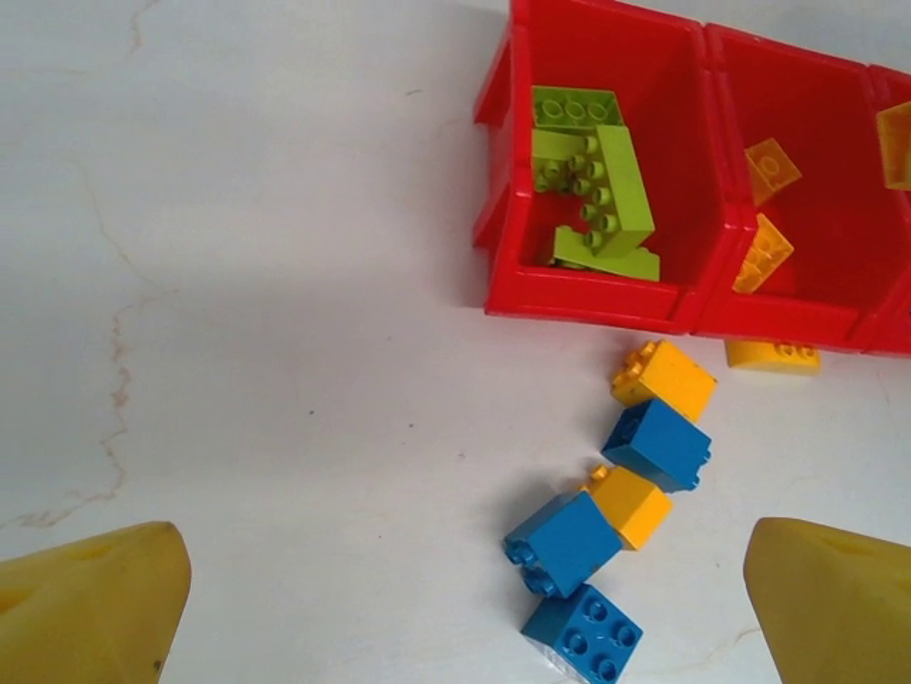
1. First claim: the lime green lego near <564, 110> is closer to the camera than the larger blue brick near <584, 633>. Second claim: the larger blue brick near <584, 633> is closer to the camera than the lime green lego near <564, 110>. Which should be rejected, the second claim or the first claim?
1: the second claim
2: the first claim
2
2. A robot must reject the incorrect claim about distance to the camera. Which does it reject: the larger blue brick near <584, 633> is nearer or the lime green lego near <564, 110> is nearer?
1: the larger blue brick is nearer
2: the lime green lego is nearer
2
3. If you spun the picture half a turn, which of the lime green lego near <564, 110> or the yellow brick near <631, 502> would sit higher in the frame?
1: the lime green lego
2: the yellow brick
2
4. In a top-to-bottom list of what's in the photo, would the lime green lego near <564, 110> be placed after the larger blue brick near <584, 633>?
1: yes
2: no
2
